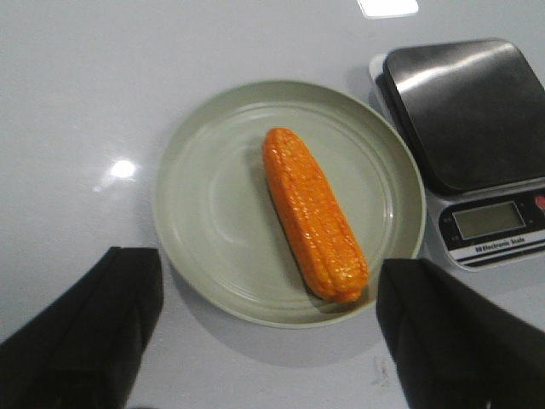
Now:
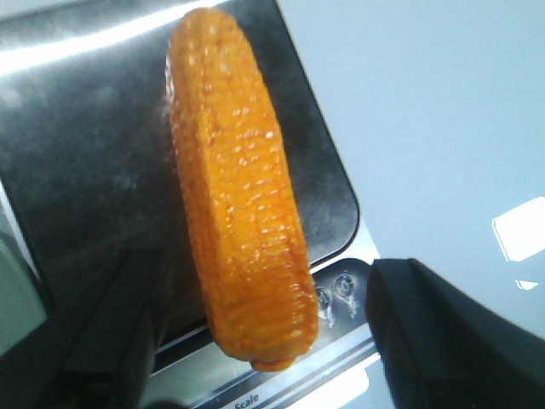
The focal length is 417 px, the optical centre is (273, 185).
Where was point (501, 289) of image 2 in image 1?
out of view
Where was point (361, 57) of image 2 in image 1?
out of view
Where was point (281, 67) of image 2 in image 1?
[528, 75]
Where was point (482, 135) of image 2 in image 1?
out of view
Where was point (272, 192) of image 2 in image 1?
moved
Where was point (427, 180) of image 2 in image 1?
out of view
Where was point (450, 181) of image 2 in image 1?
out of view
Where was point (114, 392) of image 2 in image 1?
on the gripper
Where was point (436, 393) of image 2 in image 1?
on the gripper
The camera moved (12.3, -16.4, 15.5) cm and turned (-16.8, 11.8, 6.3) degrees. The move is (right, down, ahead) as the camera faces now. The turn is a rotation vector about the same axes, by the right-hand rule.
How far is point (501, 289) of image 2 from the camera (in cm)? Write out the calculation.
Match in image 1: out of view, so can't triangulate
Estimated depth ≈ 26.0 cm
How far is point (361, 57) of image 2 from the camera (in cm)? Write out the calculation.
Match in image 1: out of view, so can't triangulate
Estimated depth ≈ 25.7 cm
